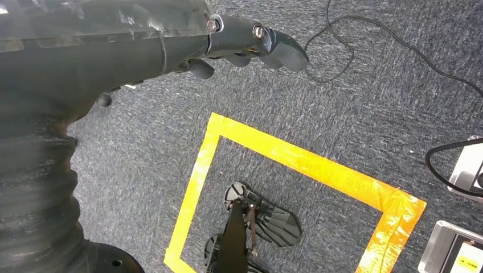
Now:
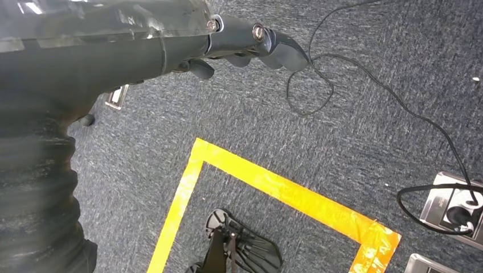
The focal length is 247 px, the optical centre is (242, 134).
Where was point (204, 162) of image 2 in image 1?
[221, 137]
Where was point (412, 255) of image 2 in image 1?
[438, 222]
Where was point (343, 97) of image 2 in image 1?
[364, 62]
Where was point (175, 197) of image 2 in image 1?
[193, 171]
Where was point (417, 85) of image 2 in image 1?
[448, 42]
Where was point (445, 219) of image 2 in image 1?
[476, 185]
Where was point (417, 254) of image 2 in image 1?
[443, 221]
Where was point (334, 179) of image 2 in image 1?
[355, 148]
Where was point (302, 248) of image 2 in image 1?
[321, 217]
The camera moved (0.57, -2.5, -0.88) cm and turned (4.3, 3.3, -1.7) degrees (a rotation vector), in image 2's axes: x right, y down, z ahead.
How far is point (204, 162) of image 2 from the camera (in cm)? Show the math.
Match in image 1: (221, 137)
Lens distortion: small
Without the rotation = (221, 137) rotated by (-4.3, -3.3, 1.7) degrees = (206, 155)
Parallax in y = 155 - 162 = -7 px, too small to triangulate
Depth by eye ~ 73.4 cm
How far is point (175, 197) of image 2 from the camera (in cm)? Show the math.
Match in image 1: (193, 171)
Lens distortion: small
Without the rotation = (193, 171) rotated by (-4.3, -3.3, 1.7) degrees = (176, 189)
Parallax in y = 189 - 197 = -8 px, too small to triangulate
Depth by eye ~ 77.4 cm
